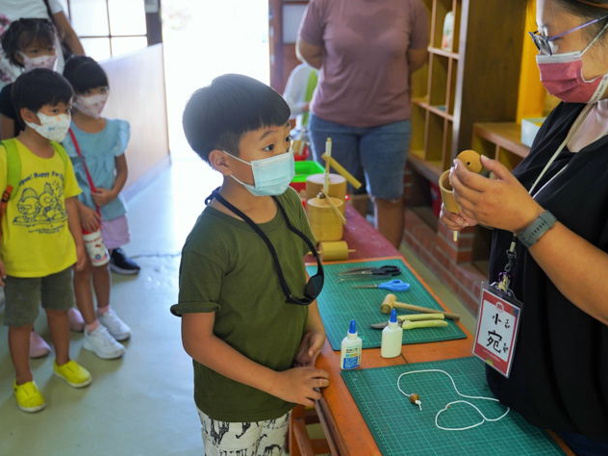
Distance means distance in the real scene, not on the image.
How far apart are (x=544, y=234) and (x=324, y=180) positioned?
1.33m

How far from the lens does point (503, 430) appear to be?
3.91 feet

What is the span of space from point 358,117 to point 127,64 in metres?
2.42

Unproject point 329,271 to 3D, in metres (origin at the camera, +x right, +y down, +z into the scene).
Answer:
(0.08, 0.14, 1.92)

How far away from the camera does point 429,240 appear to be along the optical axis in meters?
3.71

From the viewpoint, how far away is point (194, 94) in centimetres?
127

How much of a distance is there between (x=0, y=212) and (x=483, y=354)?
1673 mm

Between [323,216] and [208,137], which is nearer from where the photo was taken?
[208,137]

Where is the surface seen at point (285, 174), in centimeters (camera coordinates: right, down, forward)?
(-4, -11, 127)

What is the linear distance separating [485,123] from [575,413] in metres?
2.36

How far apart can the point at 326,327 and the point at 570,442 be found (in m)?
0.61

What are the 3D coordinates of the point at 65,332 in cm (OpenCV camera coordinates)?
(-96, 42, 247)

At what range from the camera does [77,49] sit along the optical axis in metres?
2.86

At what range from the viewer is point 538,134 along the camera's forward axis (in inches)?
51.5

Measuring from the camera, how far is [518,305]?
3.68 ft

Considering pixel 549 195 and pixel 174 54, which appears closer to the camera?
pixel 549 195

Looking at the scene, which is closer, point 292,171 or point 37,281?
point 292,171

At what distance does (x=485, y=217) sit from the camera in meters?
0.99

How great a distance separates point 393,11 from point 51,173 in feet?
5.58

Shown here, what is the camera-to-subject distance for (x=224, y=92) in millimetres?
1222

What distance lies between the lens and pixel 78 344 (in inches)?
109

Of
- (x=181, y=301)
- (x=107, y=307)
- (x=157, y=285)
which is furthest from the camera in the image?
(x=157, y=285)

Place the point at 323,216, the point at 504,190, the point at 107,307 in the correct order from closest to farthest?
the point at 504,190 → the point at 323,216 → the point at 107,307
